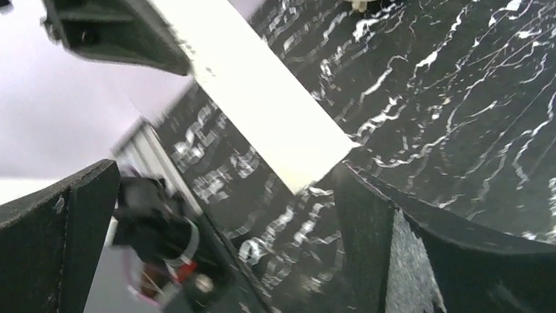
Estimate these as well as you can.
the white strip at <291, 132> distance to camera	16.3cm
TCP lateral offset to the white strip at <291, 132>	Right: 2.8cm
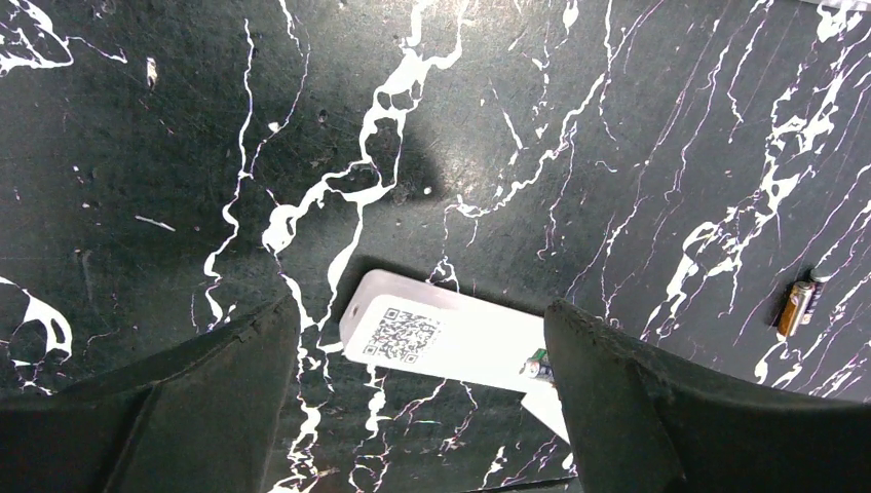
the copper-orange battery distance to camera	28.8cm
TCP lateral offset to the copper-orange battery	Right: 24.9cm
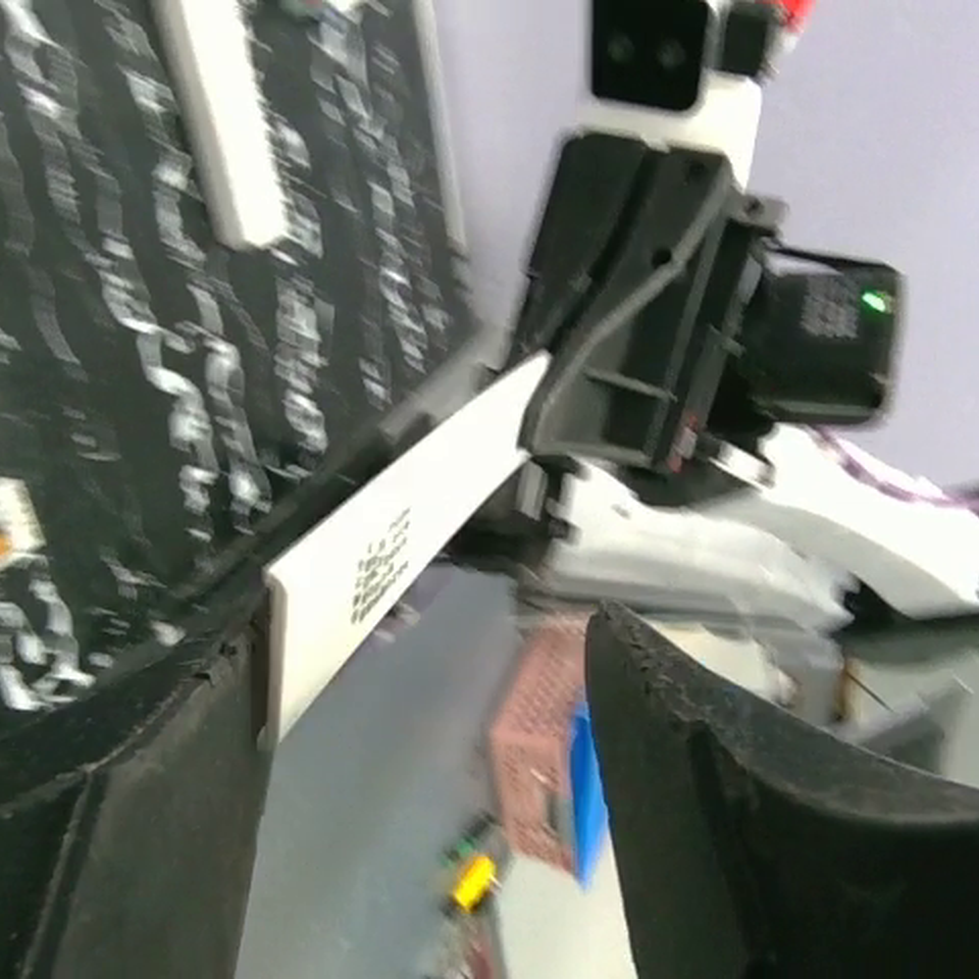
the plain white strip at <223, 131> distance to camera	45.3cm
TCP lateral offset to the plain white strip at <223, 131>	Left: 11.2cm
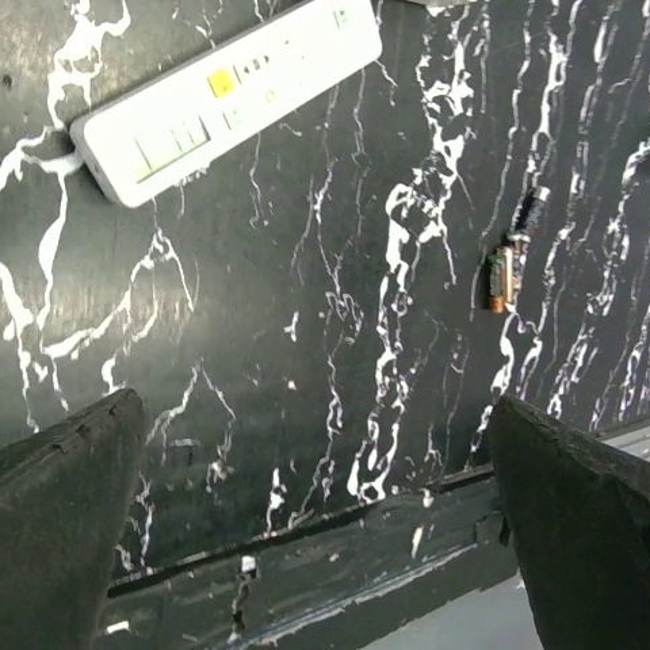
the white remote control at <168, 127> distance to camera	22.8cm
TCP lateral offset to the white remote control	Left: 5.8cm
